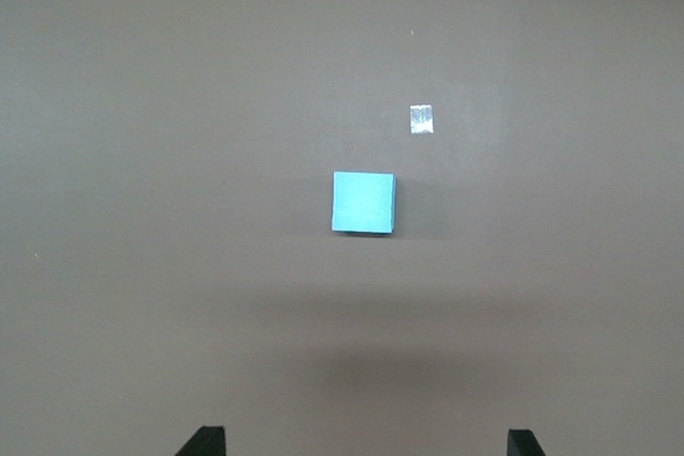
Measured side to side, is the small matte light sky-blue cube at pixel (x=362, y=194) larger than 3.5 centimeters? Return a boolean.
true
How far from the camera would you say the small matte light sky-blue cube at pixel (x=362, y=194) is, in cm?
49.1 centimeters
